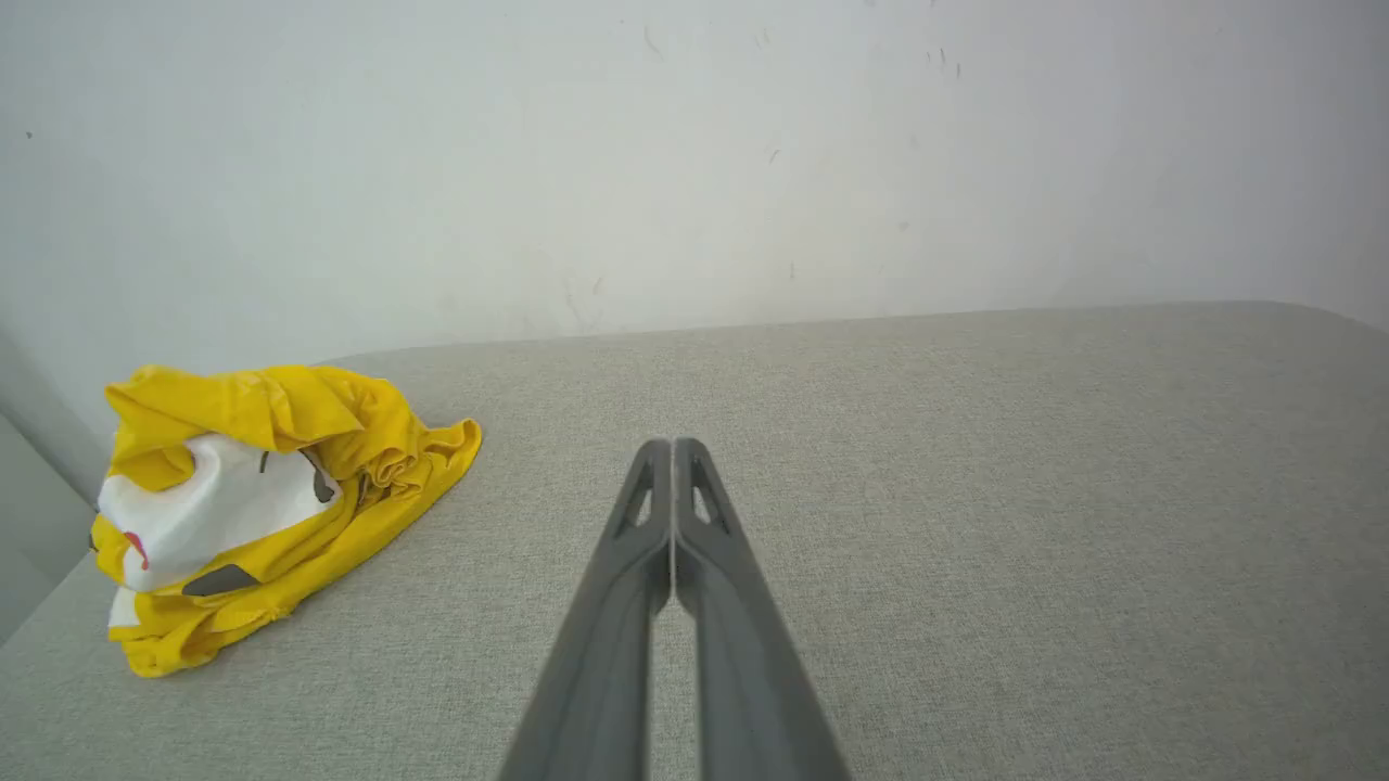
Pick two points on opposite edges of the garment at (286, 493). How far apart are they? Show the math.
Physical size ≈ 11.9 cm
Edges: (286, 367), (286, 614)
Size in the image = 614 − 367 = 247 px
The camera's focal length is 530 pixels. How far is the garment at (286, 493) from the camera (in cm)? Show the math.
Depth = focal length × physical size / size in the image = 530 × 11.9 / 247 = 25.5 cm
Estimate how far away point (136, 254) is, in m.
0.57
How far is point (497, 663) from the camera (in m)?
0.23
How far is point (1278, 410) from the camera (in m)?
0.33
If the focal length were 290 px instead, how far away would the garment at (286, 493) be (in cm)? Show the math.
Depth = focal length × physical size / size in the image = 290 × 11.9 / 247 = 14.0 cm
